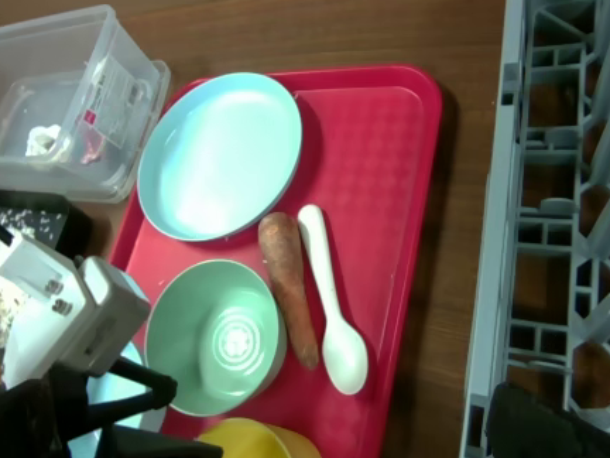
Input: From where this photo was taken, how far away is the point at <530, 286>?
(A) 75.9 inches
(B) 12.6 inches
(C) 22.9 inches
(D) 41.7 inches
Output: B
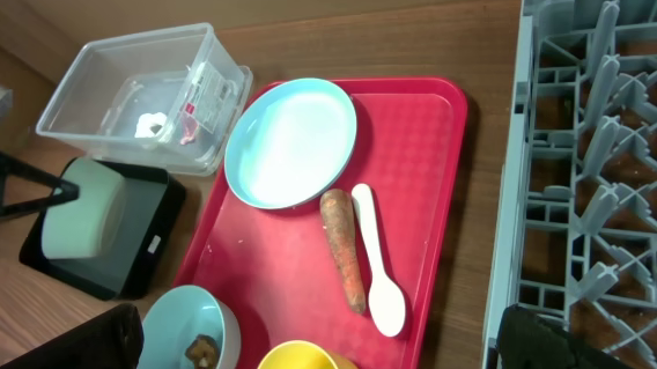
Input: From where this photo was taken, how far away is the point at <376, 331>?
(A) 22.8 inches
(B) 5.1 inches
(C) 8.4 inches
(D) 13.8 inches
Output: D
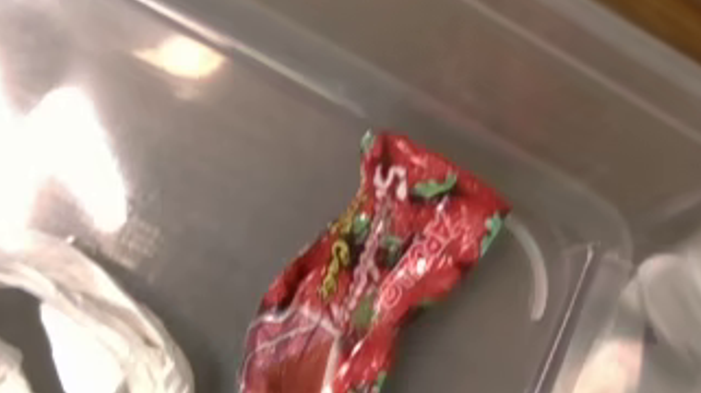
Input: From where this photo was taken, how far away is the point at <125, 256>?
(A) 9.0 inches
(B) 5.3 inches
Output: A
